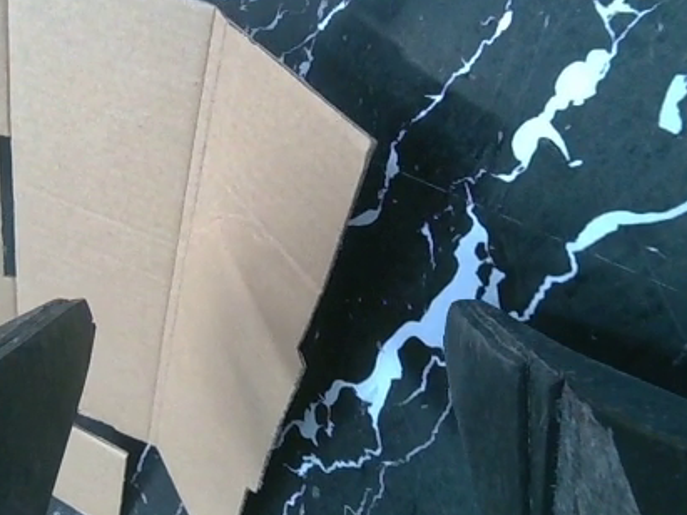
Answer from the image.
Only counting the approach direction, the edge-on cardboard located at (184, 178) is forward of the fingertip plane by 5.3 centimeters.
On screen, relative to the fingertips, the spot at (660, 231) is higher.
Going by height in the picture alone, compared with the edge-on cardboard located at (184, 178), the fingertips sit lower.
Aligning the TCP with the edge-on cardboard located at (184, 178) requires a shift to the left.
